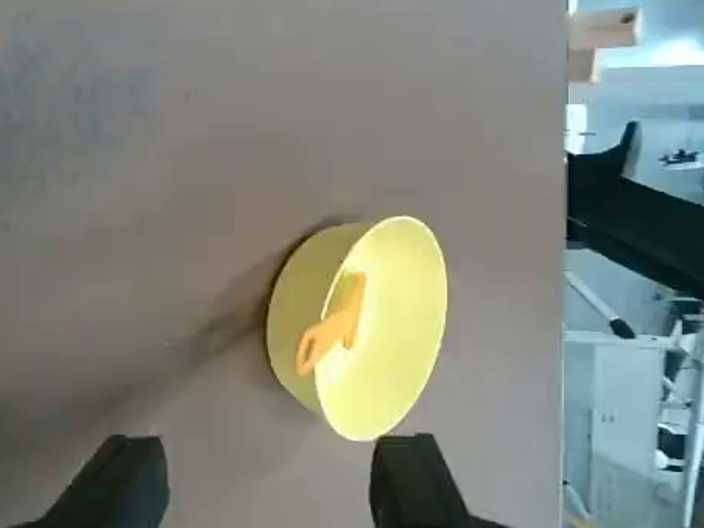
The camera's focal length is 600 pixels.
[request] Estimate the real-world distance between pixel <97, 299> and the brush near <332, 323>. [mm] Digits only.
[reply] 103
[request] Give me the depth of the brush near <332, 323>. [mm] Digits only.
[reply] 276
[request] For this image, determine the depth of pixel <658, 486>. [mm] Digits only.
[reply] 2671
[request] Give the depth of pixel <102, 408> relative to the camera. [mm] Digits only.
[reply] 238
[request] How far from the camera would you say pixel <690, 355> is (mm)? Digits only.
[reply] 2244
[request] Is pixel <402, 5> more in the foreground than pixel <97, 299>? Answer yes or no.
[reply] no
